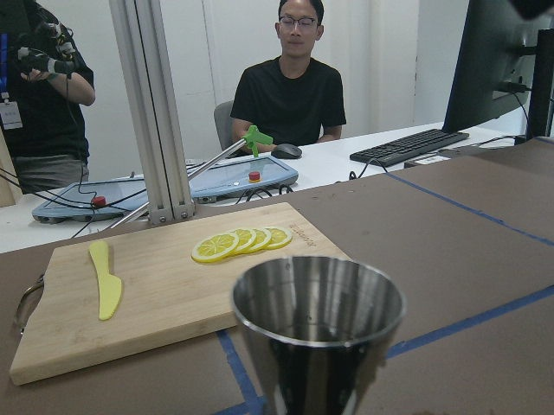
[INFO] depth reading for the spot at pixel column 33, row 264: 52.7 centimetres.
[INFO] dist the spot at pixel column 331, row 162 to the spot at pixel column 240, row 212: 69.6 centimetres.
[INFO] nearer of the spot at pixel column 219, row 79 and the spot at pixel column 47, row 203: The spot at pixel column 47, row 203.
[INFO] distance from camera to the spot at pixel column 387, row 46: 235.4 centimetres.
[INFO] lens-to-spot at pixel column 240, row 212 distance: 59.7 centimetres.
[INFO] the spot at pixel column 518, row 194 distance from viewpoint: 62.6 centimetres.
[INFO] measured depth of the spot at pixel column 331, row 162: 124.0 centimetres.
